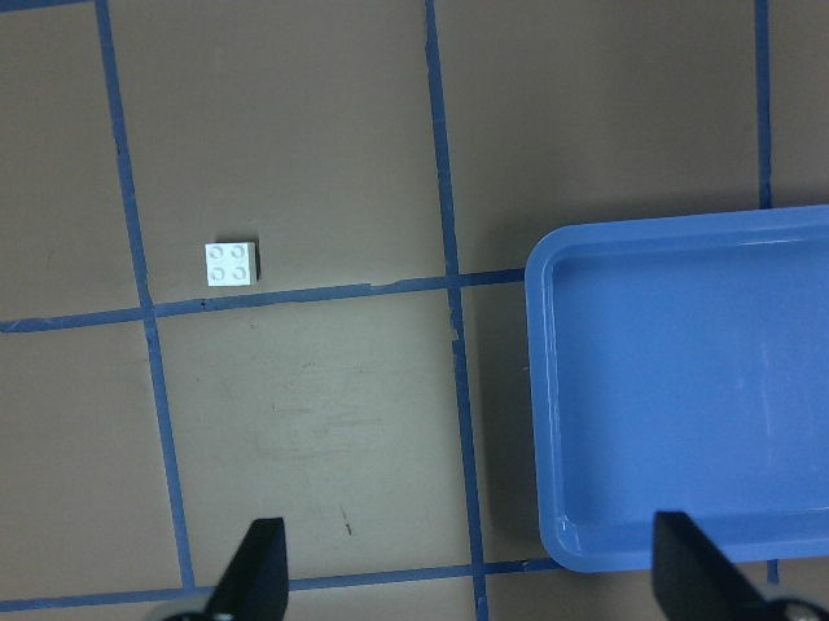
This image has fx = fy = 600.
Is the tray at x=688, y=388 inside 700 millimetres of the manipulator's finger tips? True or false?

True

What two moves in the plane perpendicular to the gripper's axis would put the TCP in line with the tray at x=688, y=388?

Right 196 millimetres, then down 36 millimetres

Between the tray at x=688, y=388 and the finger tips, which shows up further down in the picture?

The finger tips

